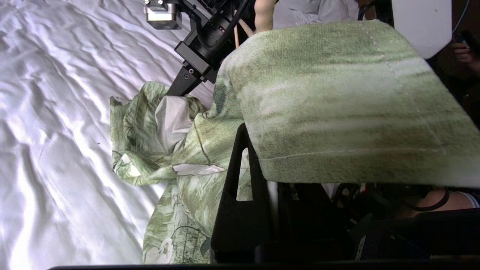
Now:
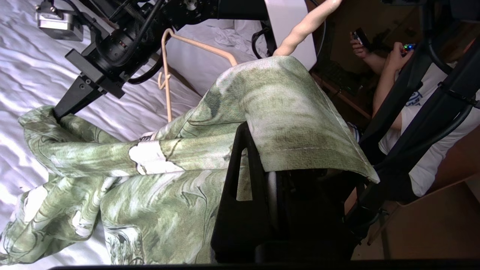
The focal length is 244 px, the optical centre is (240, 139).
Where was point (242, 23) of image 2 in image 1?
[327, 8]
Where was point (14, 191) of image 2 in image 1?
[92, 146]
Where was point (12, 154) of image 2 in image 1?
[95, 109]
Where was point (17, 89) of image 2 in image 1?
[108, 48]
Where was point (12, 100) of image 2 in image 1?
[102, 57]
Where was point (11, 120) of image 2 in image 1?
[99, 77]
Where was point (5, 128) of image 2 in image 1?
[93, 83]
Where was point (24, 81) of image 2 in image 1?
[114, 41]
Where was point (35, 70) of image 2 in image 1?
[125, 32]
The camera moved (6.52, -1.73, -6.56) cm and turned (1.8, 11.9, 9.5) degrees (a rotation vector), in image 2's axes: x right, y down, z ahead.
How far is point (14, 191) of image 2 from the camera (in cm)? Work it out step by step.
Match in image 1: (92, 146)
Lens distortion: small
Corrected for the turn = (92, 146) rotated by (-1.8, -11.9, -9.5) degrees = (16, 189)
Shift in x = 16 − 14 = 2 px, too small to triangulate
Estimated depth ≈ 41.3 cm
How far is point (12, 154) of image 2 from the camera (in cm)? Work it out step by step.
Match in image 1: (95, 109)
Lens distortion: small
Corrected for the turn = (95, 109) rotated by (-1.8, -11.9, -9.5) degrees = (13, 145)
Shift in y = 145 − 154 = -9 px, too small to triangulate
Estimated depth ≈ 45.1 cm
